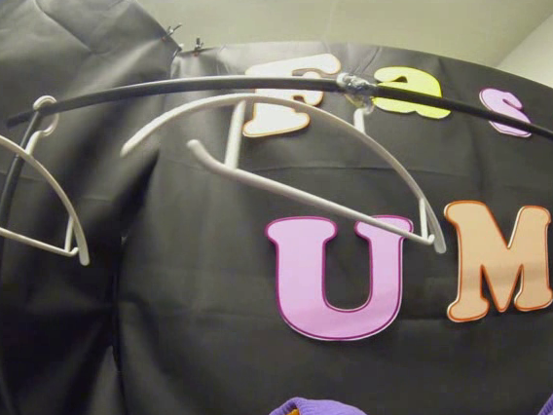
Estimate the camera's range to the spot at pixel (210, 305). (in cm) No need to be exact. ~57 cm.
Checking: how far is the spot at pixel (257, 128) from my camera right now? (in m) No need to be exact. ~0.75 m.
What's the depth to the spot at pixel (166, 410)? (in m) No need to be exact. ~0.48 m.
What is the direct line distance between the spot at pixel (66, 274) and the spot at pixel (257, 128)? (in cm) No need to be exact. ~56 cm.
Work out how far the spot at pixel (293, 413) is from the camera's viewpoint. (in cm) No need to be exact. ~11 cm.
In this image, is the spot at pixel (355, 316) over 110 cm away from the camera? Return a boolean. False
